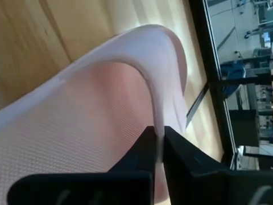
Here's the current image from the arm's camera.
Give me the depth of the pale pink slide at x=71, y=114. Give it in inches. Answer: 5.0
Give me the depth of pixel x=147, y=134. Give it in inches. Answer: 3.6
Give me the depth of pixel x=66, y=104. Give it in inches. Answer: 4.9
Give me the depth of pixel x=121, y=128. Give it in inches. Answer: 6.1
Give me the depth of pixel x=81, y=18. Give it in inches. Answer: 5.0
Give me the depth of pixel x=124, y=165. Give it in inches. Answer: 2.5
